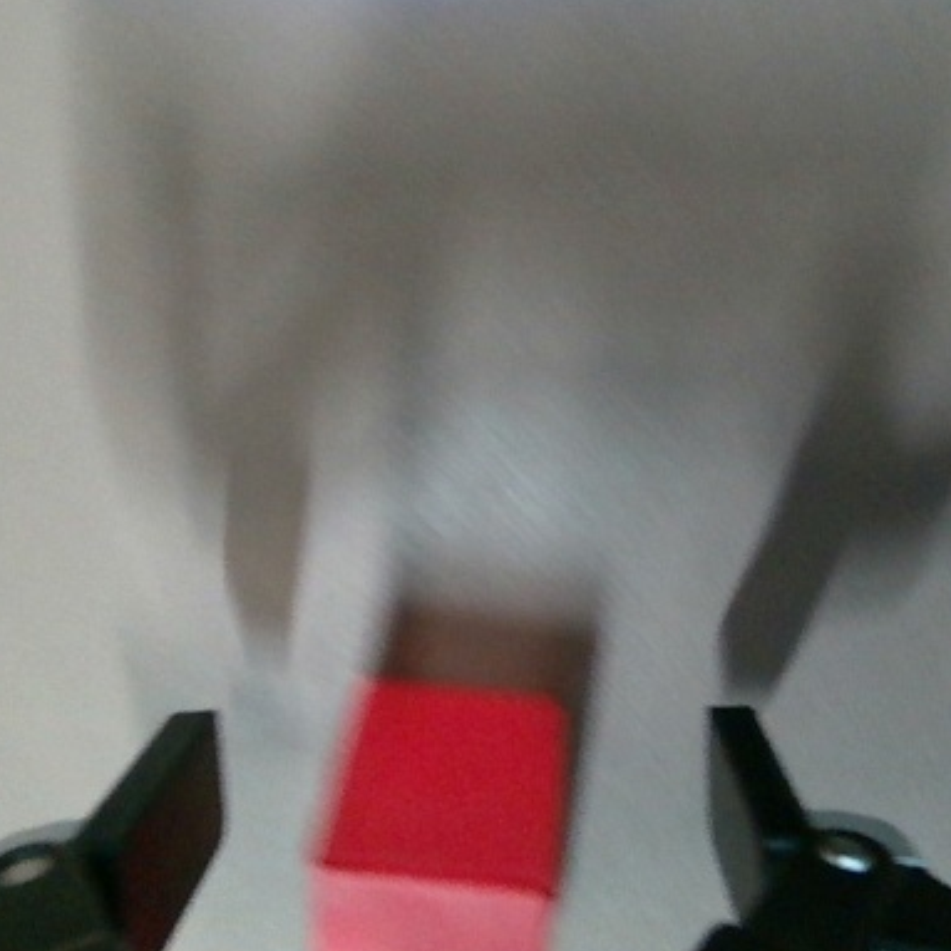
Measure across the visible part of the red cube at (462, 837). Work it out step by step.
True span ~ 3.3 cm
Endpoints: (329, 826), (559, 846)
Span in pixels = sqrt((559 - 329)**2 + (846 - 826)**2) = 231 px
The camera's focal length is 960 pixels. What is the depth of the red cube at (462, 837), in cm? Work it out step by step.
Distance from the camera = focal length * true span / span in pixels = 960 * 3.3 / 231 = 13.7 cm
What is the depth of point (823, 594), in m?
0.148
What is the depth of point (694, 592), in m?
0.151
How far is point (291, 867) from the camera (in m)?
0.189
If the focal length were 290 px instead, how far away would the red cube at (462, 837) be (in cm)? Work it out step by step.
Distance from the camera = focal length * true span / span in pixels = 290 * 3.3 / 231 = 4.1 cm
